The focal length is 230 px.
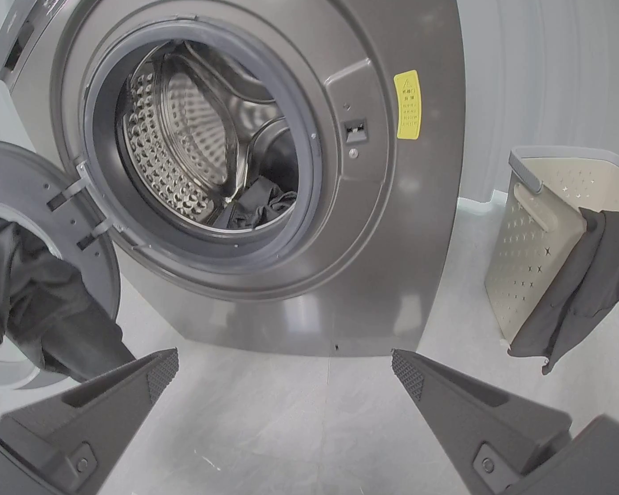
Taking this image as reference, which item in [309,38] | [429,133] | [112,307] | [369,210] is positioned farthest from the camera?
[112,307]

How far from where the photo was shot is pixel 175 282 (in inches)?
14.79

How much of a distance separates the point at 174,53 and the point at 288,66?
42.0 cm

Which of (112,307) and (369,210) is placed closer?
(369,210)

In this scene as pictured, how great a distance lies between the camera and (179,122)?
456 millimetres

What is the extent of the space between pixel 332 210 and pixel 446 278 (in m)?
0.481

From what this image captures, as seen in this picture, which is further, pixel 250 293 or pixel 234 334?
pixel 234 334

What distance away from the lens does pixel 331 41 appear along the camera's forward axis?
0.138 m

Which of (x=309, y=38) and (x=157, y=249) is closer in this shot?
(x=309, y=38)

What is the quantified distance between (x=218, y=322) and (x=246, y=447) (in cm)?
25.9

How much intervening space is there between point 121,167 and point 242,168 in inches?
11.28

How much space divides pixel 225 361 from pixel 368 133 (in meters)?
0.559

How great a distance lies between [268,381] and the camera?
1.519ft

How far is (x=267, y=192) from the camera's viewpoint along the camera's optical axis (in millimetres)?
469

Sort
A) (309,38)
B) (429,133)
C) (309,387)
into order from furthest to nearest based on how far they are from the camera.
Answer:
(309,387), (429,133), (309,38)

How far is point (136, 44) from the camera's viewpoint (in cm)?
13.0

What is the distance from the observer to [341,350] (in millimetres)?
442

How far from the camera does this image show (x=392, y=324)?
0.366 metres

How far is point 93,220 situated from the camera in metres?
0.264

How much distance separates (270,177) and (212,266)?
0.962ft

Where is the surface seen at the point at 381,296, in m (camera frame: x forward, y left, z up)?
(0.320, -0.103, -0.069)

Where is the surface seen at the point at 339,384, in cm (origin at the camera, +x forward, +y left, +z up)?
(43.9, -6.7, -28.3)

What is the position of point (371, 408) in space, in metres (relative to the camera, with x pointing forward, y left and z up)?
(0.390, -0.126, -0.308)
